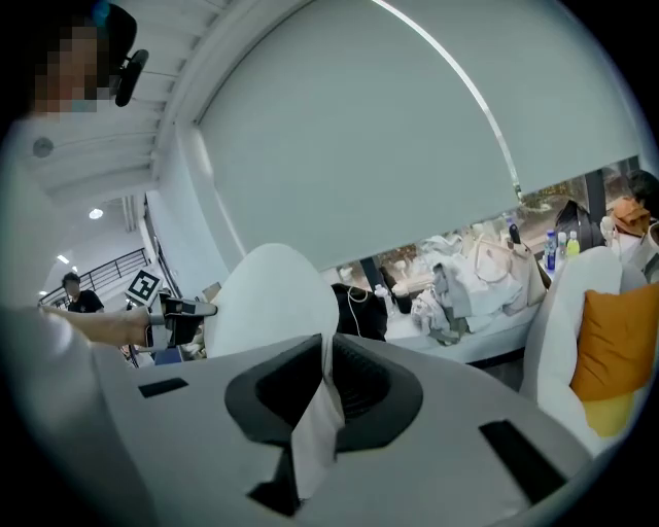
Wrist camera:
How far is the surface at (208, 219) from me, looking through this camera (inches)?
38.2 in
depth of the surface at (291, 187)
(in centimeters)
81.1 cm
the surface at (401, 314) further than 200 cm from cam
No
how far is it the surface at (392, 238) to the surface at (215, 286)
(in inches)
59.8 in
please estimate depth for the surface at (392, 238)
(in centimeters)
68.8 cm
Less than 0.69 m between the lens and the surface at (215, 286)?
No
